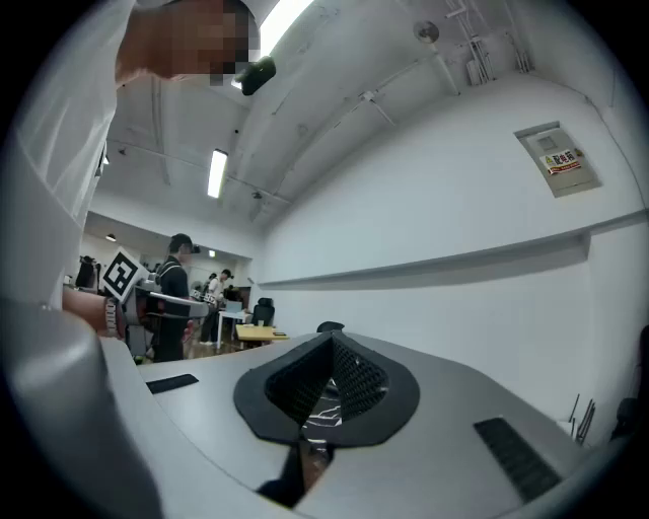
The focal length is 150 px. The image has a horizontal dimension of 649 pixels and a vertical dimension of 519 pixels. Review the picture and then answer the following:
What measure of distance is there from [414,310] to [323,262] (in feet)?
3.513

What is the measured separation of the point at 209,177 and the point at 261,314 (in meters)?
2.815

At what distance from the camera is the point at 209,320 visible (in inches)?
107.19

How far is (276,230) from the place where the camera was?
348.6 centimetres

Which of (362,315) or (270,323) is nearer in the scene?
(362,315)

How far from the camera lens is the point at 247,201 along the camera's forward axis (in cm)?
341.1

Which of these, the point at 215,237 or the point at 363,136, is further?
the point at 215,237

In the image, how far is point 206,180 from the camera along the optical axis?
2681mm

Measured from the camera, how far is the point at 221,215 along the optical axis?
3538 mm

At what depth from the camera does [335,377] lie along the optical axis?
0.305 ft

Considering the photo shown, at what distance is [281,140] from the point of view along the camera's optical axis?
192.6 centimetres

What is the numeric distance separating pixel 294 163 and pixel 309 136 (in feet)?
1.519

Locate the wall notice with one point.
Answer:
(561, 160)

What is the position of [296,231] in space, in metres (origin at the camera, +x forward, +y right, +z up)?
(2.577, -0.566, 0.450)

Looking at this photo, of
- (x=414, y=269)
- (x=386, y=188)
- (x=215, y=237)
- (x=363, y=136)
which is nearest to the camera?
(x=414, y=269)

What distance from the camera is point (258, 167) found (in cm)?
241.6

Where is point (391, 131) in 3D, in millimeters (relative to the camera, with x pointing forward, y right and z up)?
(1338, 690, 1400)

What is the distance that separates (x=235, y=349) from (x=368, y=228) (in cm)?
344.8
